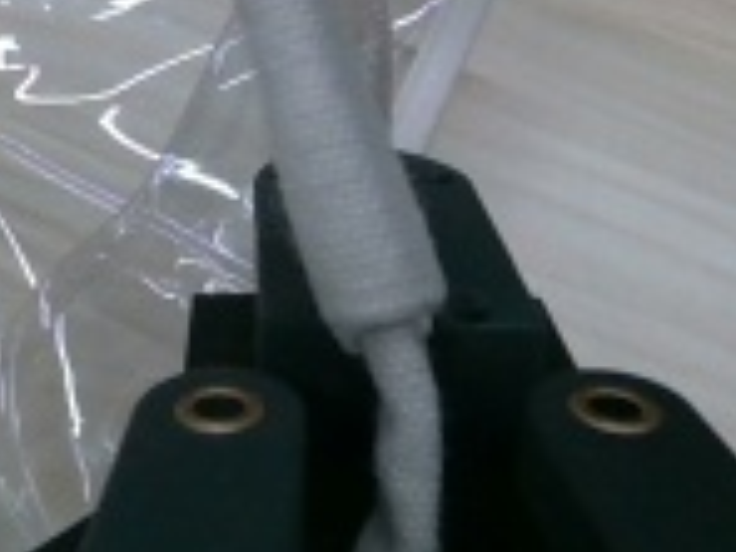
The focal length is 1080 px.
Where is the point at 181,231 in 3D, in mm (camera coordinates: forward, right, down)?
(264, -46, -11)

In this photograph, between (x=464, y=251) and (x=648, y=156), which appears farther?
(x=648, y=156)

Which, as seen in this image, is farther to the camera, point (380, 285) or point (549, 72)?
point (549, 72)

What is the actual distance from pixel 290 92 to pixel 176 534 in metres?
0.033

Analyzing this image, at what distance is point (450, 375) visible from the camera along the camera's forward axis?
8.4 centimetres

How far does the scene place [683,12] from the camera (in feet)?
0.977

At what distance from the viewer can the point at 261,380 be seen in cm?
8.0

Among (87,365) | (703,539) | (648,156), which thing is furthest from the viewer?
(648,156)

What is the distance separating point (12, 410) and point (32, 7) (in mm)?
109

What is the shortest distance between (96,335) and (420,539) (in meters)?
0.185

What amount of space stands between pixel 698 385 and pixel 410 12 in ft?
0.391

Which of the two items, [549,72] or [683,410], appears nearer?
[683,410]

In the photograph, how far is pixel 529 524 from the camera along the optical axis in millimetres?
83

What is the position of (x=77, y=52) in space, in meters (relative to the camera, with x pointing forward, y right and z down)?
(0.278, -0.078, -0.060)

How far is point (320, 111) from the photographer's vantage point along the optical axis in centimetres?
8.0

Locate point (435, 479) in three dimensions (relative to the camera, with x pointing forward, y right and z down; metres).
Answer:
(0.083, 0.005, 0.015)

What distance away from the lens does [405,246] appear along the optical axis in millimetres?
82

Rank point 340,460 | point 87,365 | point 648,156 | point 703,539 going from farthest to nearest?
point 648,156 → point 87,365 → point 340,460 → point 703,539

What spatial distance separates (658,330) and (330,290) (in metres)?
0.202

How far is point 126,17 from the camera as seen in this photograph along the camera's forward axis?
0.925 feet

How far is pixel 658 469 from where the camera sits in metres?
0.073

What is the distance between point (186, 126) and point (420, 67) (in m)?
0.064

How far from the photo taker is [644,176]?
282 millimetres
